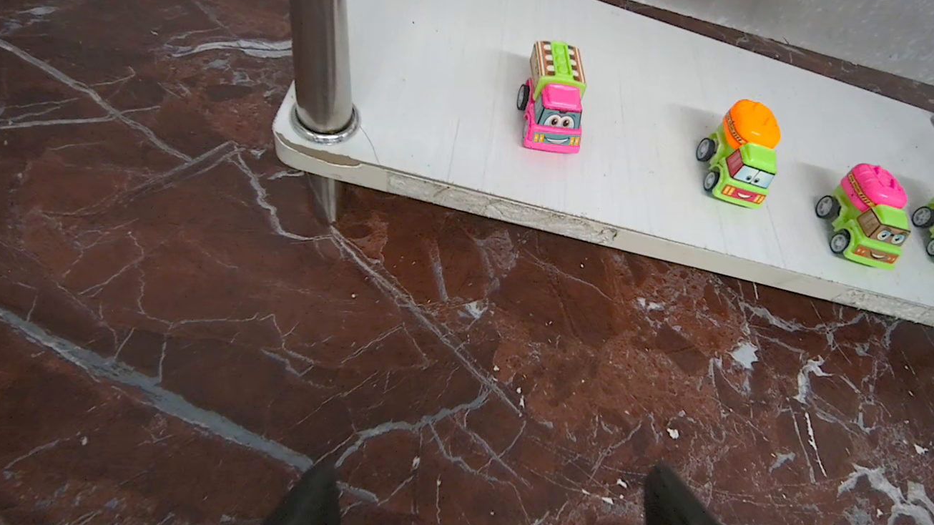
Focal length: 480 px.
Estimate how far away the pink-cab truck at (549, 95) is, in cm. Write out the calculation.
Real span ~ 5.5 cm
Endpoints: (545, 151), (555, 40)
Span in the image = sqrt((555 - 545)**2 + (151 - 40)**2) = 111 px
Depth = focal length * real span / span in the image = 480 * 5.5 / 111 = 23.8 cm
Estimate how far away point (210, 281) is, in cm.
24.0
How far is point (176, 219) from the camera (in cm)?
25.2
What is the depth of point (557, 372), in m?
0.262
